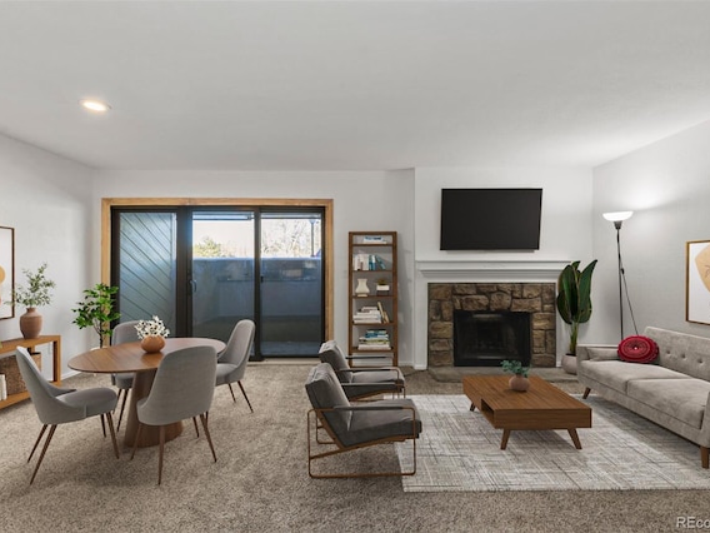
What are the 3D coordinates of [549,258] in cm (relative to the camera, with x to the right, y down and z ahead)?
(266, -11, 580)

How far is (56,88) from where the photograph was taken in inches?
124

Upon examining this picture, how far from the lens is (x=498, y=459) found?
10.0ft

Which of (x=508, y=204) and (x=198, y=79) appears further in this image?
(x=508, y=204)

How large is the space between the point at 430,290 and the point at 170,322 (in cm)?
374

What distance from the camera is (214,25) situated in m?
2.32

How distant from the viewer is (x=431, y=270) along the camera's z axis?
5759 mm

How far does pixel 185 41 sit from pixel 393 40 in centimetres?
121

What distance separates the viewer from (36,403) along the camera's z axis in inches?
111

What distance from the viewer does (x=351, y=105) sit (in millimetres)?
3510

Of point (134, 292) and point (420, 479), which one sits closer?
point (420, 479)

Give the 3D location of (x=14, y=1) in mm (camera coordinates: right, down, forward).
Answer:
(-1688, -1311, 2114)

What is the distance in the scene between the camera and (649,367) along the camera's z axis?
4.00 meters

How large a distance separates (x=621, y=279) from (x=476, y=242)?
1.78 m

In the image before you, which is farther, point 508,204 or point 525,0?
point 508,204

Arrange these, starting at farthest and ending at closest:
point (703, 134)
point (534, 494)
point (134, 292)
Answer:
point (134, 292) > point (703, 134) > point (534, 494)

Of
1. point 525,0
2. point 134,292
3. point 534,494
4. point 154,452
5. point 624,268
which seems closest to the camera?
point 525,0

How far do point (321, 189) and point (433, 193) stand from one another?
1.56m

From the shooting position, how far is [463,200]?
5.69 meters

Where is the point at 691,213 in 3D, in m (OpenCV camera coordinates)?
(3.26, -0.51, 4.09)

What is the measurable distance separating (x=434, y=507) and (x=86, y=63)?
3491 millimetres

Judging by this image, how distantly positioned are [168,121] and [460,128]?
2739 mm

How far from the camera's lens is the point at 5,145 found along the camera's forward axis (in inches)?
174
